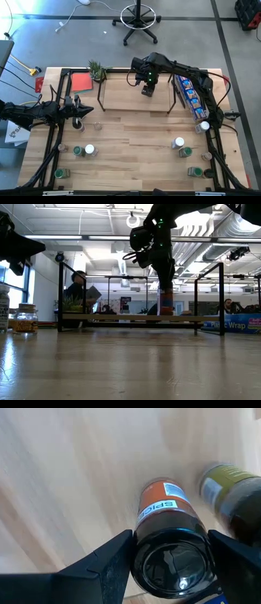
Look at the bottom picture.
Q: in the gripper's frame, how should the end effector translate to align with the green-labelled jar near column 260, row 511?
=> Right by 1.7 inches / up by 0.9 inches.
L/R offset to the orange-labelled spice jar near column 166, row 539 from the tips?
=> Left by 0.2 inches.
